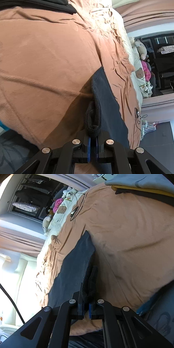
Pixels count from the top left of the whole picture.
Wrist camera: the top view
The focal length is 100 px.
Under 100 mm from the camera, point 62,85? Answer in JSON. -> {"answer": false}
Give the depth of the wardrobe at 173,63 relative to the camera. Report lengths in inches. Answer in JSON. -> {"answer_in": 56.7}
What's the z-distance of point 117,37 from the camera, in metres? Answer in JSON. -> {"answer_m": 0.856}
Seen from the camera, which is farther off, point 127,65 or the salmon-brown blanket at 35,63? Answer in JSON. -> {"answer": "point 127,65"}
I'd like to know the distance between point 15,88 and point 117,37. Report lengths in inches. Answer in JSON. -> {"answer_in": 38.2}
